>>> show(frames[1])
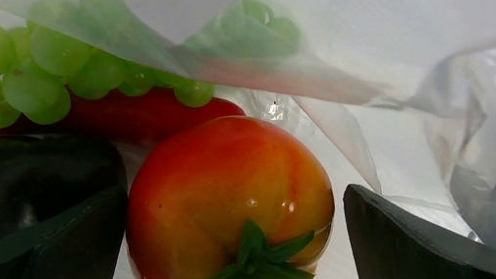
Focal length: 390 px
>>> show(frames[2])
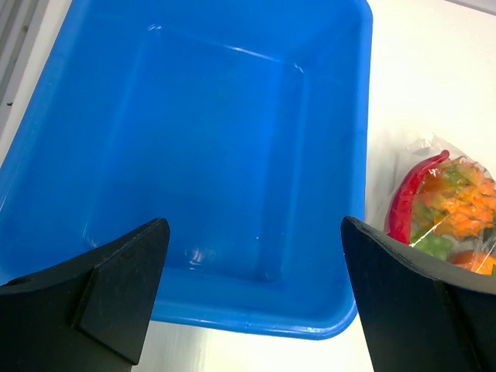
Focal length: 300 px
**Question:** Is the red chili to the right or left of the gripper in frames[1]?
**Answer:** left

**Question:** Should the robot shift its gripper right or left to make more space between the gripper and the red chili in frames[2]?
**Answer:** left

